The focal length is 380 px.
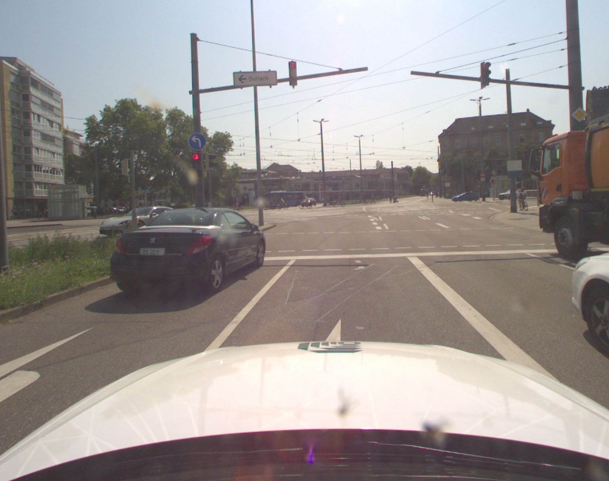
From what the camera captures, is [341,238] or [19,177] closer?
[341,238]

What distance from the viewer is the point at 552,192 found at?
30.7ft

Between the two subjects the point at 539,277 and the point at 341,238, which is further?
the point at 341,238

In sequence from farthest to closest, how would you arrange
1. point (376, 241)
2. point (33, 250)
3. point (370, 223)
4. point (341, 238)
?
point (370, 223), point (341, 238), point (376, 241), point (33, 250)

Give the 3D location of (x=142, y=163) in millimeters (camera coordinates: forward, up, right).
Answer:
(70295, 13867, -29173)

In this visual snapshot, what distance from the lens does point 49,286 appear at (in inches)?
252

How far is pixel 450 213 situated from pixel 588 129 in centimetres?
2174

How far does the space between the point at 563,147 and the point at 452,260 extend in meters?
3.83

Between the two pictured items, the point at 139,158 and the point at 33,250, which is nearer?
the point at 33,250

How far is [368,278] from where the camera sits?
7.08 metres

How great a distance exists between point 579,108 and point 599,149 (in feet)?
32.9

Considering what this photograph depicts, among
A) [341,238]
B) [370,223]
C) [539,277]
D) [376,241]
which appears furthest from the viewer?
[370,223]

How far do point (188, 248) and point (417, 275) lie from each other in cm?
409

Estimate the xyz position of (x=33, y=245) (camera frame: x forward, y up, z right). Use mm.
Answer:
(9295, -76, -6220)

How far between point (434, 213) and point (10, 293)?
1077 inches

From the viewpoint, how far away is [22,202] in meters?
61.5

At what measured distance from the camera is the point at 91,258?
816 cm

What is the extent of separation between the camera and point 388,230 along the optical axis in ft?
58.0

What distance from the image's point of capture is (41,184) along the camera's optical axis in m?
64.3

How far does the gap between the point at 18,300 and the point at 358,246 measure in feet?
28.1

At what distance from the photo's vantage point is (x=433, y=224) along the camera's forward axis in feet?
66.8

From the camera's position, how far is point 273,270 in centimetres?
827

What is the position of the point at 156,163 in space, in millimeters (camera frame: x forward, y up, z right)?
(72143, 14257, -27266)
